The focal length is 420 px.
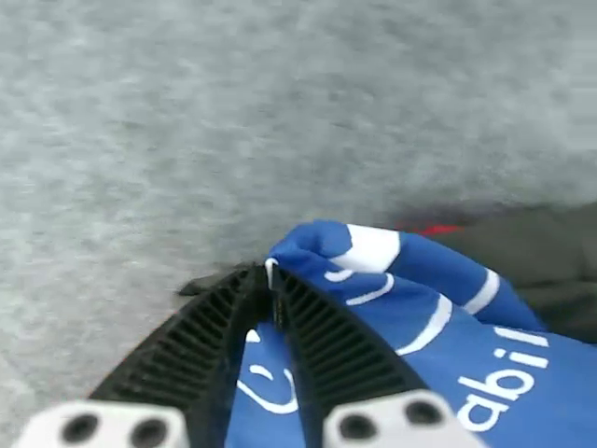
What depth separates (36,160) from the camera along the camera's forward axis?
16.2cm

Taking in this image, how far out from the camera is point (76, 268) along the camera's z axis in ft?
0.596

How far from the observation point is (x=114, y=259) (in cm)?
17.9

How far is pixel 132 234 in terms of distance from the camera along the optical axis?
174mm

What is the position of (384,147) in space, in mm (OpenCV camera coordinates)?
(34, -27, 160)

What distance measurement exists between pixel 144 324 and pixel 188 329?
10.1 centimetres

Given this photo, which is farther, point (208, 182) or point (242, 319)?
point (208, 182)

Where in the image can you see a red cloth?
[430,230]

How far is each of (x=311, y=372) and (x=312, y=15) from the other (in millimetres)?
113

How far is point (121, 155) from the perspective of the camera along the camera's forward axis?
0.160 metres

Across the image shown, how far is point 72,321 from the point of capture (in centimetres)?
19.3

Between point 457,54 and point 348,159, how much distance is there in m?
0.051

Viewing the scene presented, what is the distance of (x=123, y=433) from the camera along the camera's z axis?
0.071 metres

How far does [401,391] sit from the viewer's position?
0.083m

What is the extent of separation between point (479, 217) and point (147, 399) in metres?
0.141

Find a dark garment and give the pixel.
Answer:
(550, 243)

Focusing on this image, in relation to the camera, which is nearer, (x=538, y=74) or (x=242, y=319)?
(x=242, y=319)

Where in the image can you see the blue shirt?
(446,357)

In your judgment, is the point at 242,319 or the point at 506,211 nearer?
the point at 242,319

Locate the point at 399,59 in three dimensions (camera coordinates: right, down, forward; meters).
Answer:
(0.037, -0.055, 0.148)
